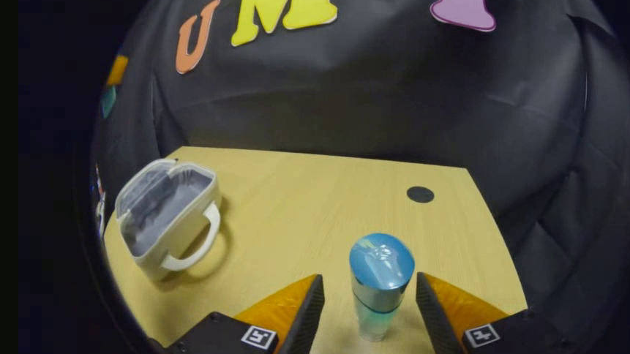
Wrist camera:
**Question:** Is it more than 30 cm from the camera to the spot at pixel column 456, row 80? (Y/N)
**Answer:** Y

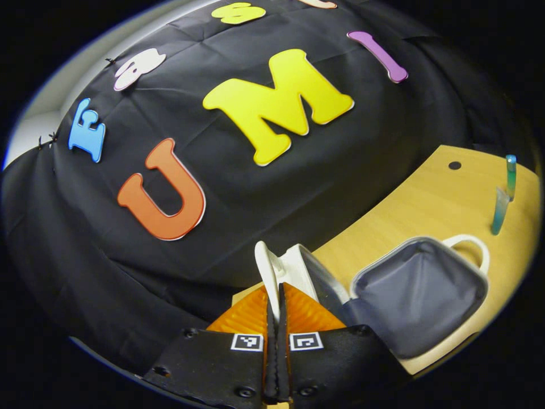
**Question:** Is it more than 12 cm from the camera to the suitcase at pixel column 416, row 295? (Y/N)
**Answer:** Y

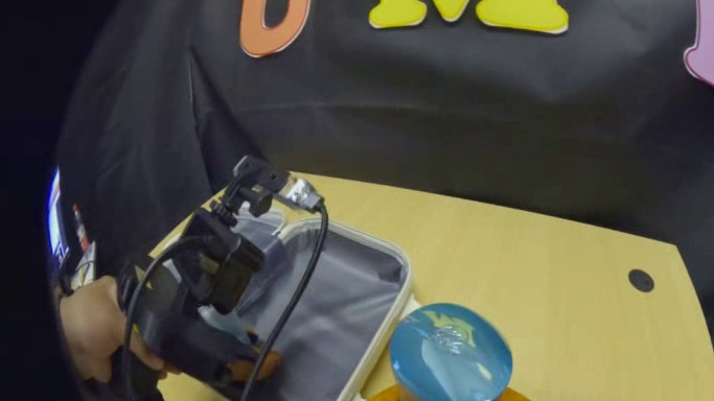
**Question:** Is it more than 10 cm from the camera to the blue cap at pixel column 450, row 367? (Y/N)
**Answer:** N

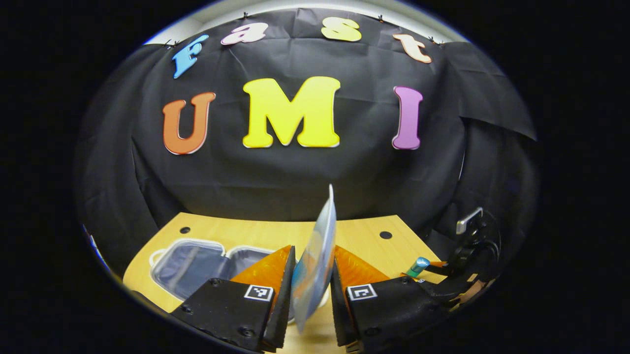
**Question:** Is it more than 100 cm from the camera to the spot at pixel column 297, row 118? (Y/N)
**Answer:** N

